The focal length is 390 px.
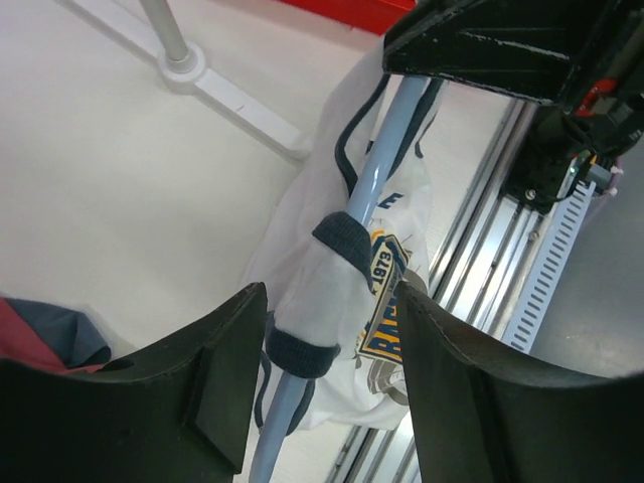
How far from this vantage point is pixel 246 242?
0.463 m

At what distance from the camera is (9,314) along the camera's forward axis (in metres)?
0.393

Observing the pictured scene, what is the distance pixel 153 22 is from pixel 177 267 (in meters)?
0.254

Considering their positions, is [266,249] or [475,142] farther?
[475,142]

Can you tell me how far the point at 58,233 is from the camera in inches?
17.28

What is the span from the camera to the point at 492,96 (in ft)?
1.771

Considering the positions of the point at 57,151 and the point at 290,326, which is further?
the point at 57,151

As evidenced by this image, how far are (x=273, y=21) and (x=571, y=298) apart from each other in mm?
531

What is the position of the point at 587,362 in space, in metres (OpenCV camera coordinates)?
(0.327, 0.152, 0.488)

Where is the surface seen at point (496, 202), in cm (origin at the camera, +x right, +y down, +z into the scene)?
(22.5, -5.2, 52.0)

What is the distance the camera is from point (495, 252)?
50.1 centimetres

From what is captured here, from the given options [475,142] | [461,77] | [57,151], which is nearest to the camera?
[461,77]

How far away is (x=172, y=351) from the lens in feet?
0.272

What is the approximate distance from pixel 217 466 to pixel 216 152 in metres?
0.435

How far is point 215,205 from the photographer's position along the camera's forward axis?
0.466 metres

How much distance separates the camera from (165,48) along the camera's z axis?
1.405 ft

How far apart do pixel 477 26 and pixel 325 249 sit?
112 mm
